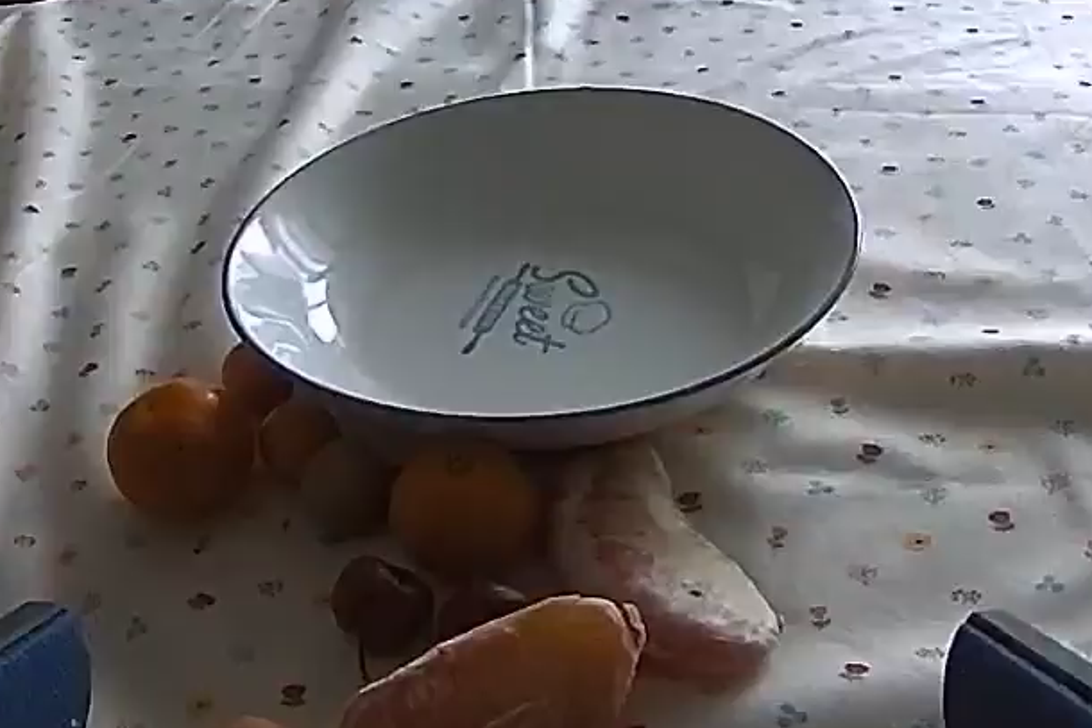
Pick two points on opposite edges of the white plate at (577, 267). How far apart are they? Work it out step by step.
Physical size ≈ 20.4 cm
Edge pixels: (224, 267), (853, 267)
Size in pixels = 853 - 224 = 629 px
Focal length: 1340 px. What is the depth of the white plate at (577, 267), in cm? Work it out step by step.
Distance from the camera = focal length · physical size / size in pixels = 1340 · 20.4 / 629 = 43.5 cm
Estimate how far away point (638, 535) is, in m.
0.34
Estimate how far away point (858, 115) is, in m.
0.56
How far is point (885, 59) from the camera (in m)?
0.61
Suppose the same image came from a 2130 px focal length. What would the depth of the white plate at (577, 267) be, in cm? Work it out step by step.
Distance from the camera = focal length · physical size / size in pixels = 2130 · 20.4 / 629 = 69.1 cm
